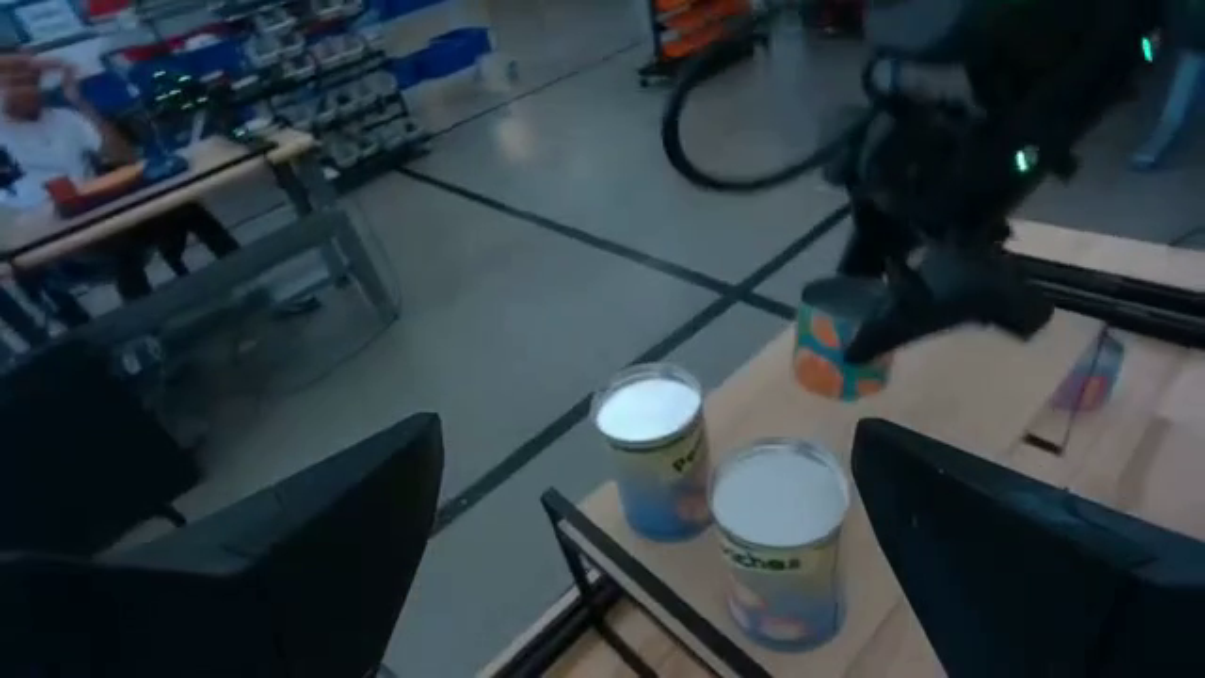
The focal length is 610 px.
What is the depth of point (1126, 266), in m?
0.72
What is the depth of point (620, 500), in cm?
40.0
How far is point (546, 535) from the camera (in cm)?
166.7
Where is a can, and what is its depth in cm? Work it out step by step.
Pixel: (780, 486)
Opposite edges: (722, 545), (836, 545)
Apparent size = 836 - 722 = 114 px
Actual size ~ 5.3 cm
Distance = focal length * actual size / apparent size = 610 * 5.3 / 114 = 28.4 cm
